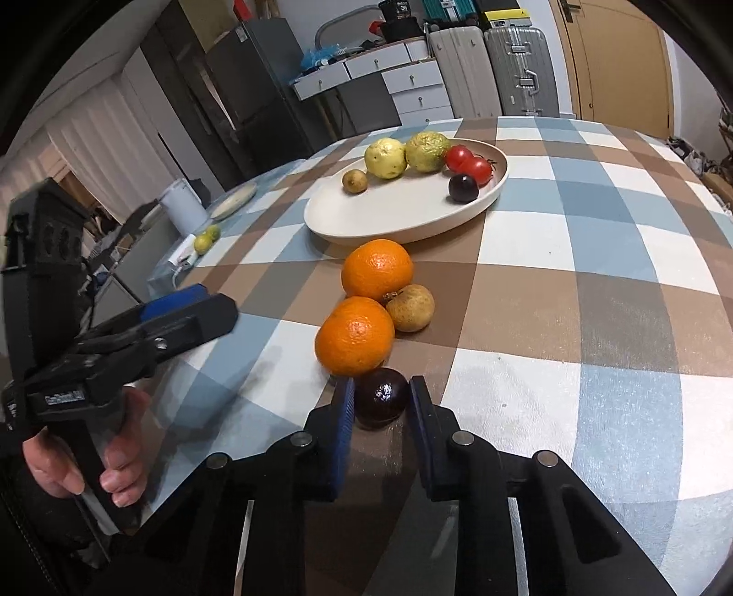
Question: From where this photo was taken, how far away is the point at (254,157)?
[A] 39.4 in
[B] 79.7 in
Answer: B

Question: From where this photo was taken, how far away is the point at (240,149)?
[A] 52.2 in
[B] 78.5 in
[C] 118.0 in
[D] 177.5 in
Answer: B

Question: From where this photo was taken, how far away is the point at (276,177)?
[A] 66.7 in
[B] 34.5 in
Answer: B

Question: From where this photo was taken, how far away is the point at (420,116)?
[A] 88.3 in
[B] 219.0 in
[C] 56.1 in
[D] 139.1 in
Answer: C

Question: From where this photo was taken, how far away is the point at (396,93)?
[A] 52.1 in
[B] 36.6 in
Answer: A

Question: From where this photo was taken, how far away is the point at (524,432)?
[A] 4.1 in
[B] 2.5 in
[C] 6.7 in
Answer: A

